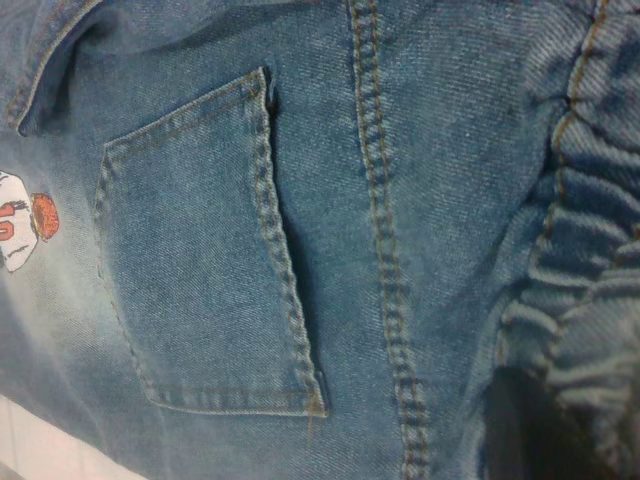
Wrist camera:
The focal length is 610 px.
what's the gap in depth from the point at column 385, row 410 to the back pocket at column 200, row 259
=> 4.6 cm.
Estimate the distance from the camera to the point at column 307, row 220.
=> 20.1 cm.
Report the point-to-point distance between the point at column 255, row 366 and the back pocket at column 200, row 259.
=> 4.8 cm.
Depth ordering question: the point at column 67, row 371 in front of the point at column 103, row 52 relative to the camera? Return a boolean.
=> False
